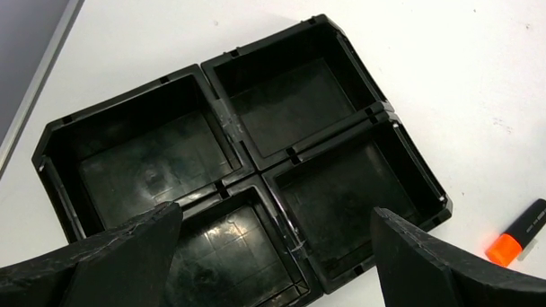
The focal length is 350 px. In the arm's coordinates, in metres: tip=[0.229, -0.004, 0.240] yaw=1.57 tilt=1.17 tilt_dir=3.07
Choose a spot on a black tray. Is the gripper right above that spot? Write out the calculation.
Black tray: at (294, 87)
Where the gripper would land: (248, 250)
Error right in the image ≈ 0.046 m
Error up in the image ≈ 0.191 m
Image right, in the arm's axes = (cos(yaw), sin(yaw)) = (cos(1.57), sin(1.57)) = (0.001, 1.000)
Image up, in the arm's axes = (-sin(yaw), cos(yaw)) = (-1.000, 0.001)
Move = error right · image right + error up · image up = 0.046 · (0.001, 1.000) + 0.191 · (-1.000, 0.001) = (-0.191, 0.046) m
Goal = tip + move = (0.229, -0.004) + (-0.191, 0.046) = (0.038, 0.042) m
Length of the move = √((-0.191)² + 0.046²) = 0.196 m
Lined up (within 0.02 m)? 0.196 ≥ 0.02, so no
